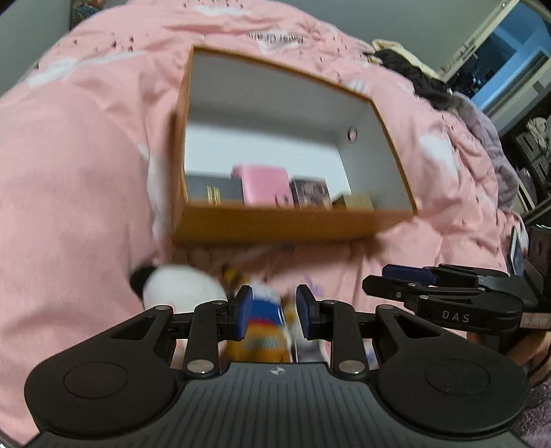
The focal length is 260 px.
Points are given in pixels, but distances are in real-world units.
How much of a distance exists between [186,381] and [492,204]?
930 mm

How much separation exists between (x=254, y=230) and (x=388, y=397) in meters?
0.215

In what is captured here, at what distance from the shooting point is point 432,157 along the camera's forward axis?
371mm

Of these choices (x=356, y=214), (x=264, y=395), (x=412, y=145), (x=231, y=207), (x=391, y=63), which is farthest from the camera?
(x=391, y=63)

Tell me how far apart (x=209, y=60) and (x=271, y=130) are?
161 mm

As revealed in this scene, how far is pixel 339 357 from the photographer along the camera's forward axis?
6.3 centimetres

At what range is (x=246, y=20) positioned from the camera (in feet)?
1.830

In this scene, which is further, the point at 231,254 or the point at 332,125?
the point at 332,125

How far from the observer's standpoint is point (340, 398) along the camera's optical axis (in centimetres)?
4.8

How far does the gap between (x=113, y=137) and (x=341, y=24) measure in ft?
6.828

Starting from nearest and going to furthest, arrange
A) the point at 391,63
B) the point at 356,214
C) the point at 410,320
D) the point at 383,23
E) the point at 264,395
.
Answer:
the point at 264,395 < the point at 410,320 < the point at 356,214 < the point at 391,63 < the point at 383,23

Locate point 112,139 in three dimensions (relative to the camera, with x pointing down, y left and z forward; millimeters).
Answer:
(-82, 156, 200)

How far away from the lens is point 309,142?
0.427 m

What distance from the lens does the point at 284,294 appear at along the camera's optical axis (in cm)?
29.8

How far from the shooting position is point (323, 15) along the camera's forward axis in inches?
56.96

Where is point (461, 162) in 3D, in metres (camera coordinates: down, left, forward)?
(-0.193, -0.567, 0.616)

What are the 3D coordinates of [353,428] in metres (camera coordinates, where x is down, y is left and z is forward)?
(0.042, -0.016, 0.039)

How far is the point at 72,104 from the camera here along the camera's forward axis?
17.0cm

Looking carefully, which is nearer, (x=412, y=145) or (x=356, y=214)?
(x=356, y=214)

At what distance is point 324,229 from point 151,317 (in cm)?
23.6

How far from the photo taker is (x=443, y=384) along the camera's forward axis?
0.145 feet

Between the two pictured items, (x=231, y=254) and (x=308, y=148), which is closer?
(x=231, y=254)

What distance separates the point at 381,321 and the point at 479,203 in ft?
1.536
